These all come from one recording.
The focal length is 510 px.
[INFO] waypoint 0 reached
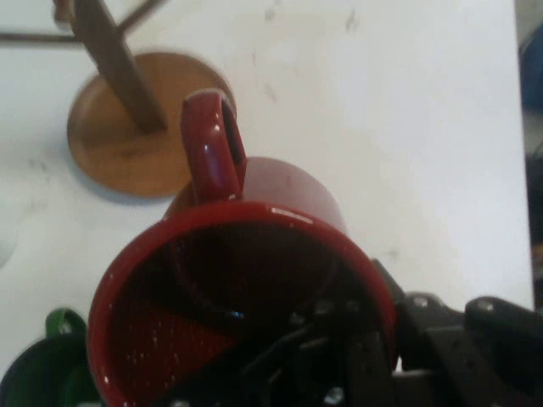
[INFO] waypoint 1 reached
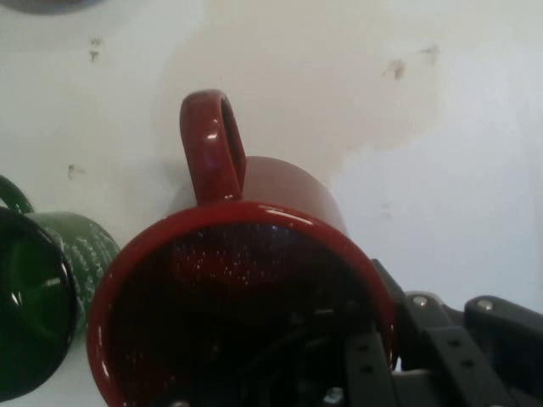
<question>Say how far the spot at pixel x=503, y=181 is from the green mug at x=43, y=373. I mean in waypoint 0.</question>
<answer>38.9 cm</answer>
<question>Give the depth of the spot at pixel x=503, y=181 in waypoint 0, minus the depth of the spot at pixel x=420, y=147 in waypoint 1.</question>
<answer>14.5 cm</answer>
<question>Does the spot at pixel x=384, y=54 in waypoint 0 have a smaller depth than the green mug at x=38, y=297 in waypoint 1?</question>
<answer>No</answer>
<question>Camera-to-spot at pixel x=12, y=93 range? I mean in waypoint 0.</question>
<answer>49.9 cm</answer>
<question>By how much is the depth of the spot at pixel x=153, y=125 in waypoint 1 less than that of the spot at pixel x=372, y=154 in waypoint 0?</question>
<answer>14.3 cm</answer>
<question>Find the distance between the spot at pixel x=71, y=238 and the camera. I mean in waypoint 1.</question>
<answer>25.8 cm</answer>
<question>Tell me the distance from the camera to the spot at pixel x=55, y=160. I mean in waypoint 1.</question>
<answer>31.6 cm</answer>
